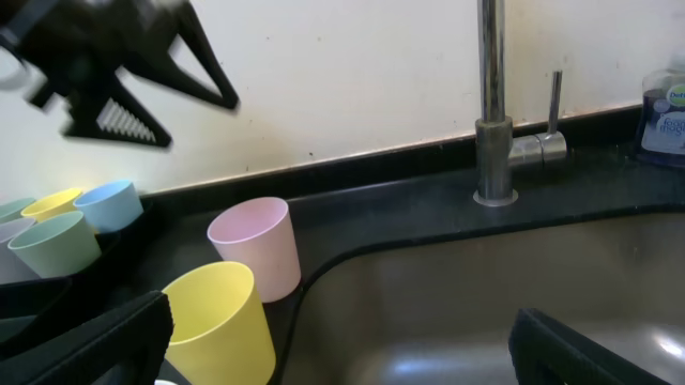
### Estimate the camera's range to the point at (x=187, y=181). Use inches.
22.5 inches

### What depth does the camera see the point at (x=622, y=17) at, in inches?
15.9 inches

### How far are the point at (x=497, y=248) and the point at (x=638, y=184) from each other, in inches?
6.4 inches

### How much more distant than the point at (x=62, y=36) is the point at (x=289, y=178), in inches?
12.0 inches

### What is the depth value of the point at (x=497, y=248), in inches?
12.2 inches

### Can you measure the point at (x=62, y=36) to the point at (x=622, y=17), in inches?
21.4 inches

### Please tell me the depth of the point at (x=527, y=342) as seen from the camera. Use inches.
3.5 inches

### Estimate the distance that separates the point at (x=527, y=342) and the point at (x=289, y=178). Use inches.
17.5 inches

